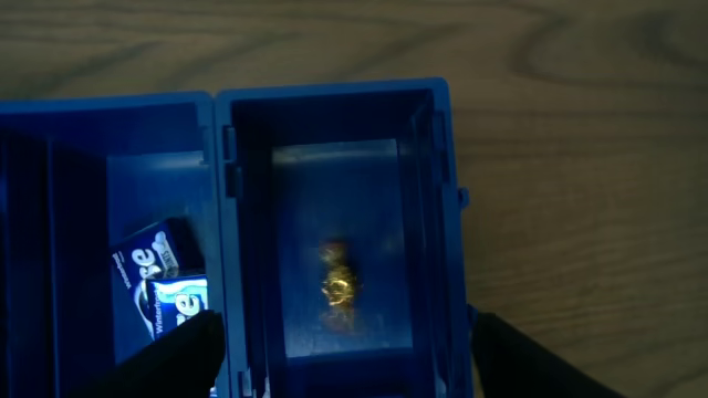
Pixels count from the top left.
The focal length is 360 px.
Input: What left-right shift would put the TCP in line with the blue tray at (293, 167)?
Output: left 1.6 inches
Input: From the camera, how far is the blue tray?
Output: 9.1 inches
